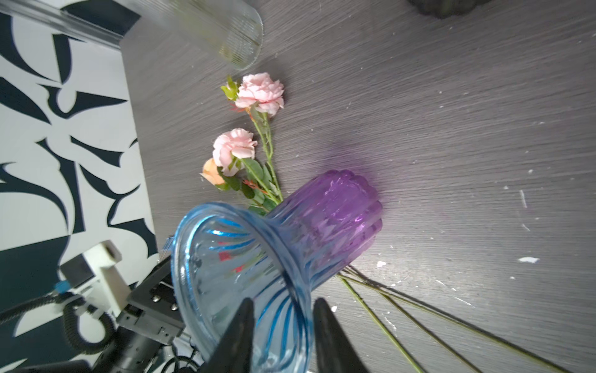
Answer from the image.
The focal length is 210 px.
Along the gripper's pointing direction, how far is the fingertip plane from the green stem @ x=357, y=296 in millimeters? Leave out the unit. 139
Operator check: the green stem @ x=357, y=296 left or right of TCP? right
